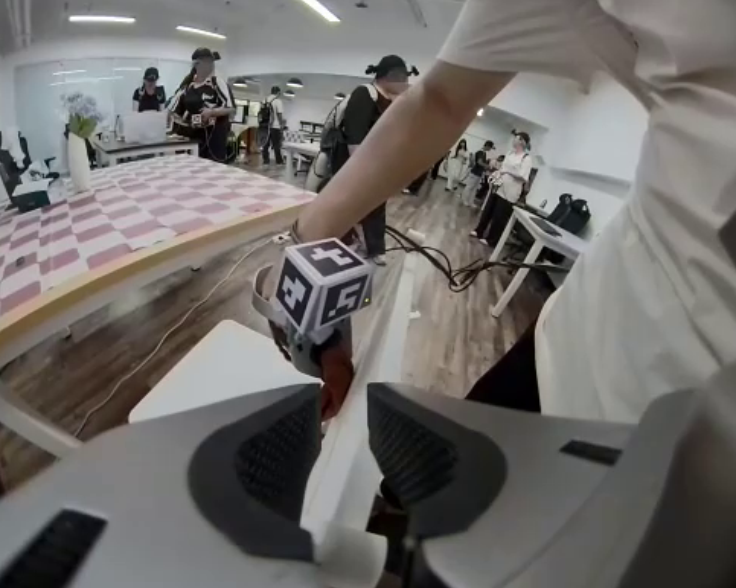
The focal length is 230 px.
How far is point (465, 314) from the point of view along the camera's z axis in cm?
168.5

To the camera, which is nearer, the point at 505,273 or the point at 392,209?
the point at 505,273

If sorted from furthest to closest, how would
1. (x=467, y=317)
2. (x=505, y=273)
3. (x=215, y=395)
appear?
(x=505, y=273), (x=467, y=317), (x=215, y=395)

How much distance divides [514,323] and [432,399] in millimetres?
2027

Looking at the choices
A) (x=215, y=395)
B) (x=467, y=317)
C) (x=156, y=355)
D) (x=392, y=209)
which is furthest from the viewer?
(x=392, y=209)

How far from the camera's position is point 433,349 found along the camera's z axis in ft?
4.408

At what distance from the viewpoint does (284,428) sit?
7.8 cm

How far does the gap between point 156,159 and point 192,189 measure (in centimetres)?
62.7

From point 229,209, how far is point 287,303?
1.388ft

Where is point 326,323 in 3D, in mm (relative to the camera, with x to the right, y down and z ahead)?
(-40, 30, 224)

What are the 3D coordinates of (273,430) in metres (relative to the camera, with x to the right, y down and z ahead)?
(-0.032, 0.049, 0.072)

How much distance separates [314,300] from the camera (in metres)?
0.189

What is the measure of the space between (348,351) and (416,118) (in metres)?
0.289

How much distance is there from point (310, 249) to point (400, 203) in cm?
369.1

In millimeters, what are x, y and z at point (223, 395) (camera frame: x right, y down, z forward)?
(-322, 242, 446)

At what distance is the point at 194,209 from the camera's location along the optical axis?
1.420 feet

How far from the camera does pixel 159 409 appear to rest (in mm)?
367

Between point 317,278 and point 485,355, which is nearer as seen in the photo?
point 317,278

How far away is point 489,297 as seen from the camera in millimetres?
1964

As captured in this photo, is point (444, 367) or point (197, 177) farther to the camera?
point (444, 367)

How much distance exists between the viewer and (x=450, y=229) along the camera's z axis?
3138mm

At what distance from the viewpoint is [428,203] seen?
3984 millimetres

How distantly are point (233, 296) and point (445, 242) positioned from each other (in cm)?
237.3
